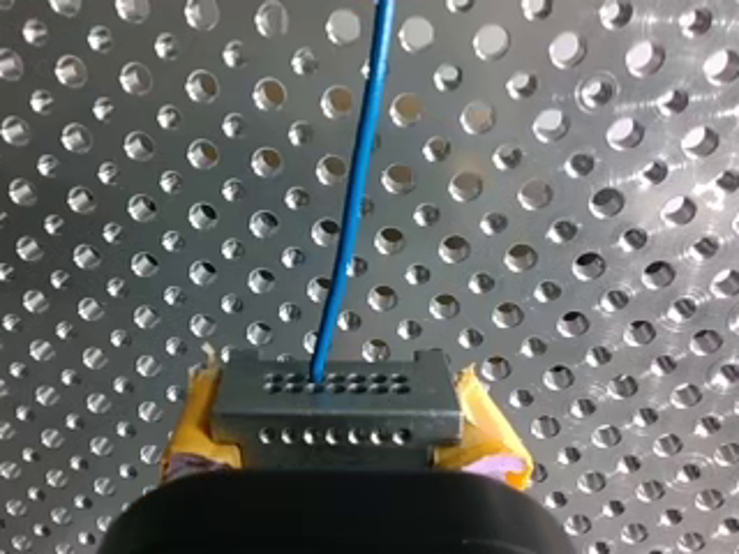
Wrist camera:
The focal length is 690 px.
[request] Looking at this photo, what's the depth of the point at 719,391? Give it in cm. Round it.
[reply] 23 centimetres
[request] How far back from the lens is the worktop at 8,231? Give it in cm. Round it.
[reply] 23 centimetres
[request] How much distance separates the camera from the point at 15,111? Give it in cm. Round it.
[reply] 21 centimetres
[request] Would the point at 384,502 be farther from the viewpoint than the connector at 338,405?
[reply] no
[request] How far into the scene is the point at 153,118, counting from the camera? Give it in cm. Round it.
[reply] 21 centimetres
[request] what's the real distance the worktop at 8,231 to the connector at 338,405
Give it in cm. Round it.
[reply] 17 centimetres
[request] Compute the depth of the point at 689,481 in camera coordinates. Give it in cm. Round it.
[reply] 24 centimetres
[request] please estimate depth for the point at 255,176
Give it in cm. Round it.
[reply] 21 centimetres
